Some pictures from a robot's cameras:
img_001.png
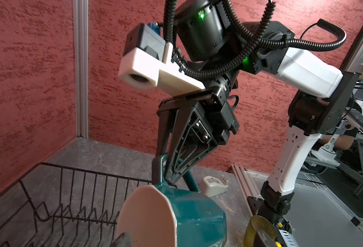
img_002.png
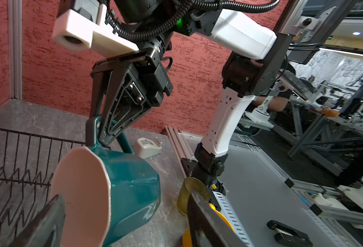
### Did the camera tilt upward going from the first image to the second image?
no

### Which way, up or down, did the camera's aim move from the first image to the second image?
down

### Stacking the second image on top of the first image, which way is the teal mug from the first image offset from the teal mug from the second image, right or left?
right

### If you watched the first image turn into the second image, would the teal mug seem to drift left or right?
left

